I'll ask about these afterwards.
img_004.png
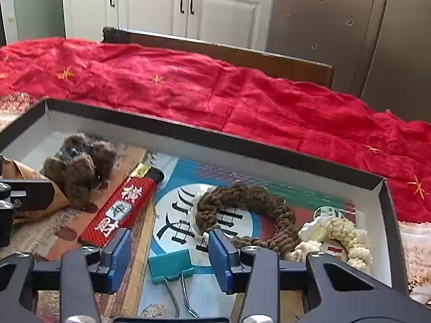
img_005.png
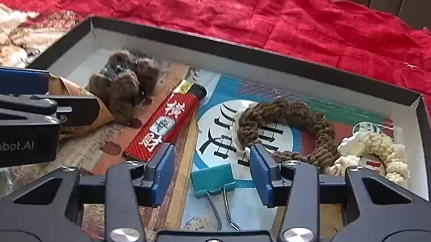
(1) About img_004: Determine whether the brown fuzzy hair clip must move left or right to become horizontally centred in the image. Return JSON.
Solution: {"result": "right"}
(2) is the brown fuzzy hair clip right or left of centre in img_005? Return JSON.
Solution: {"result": "left"}
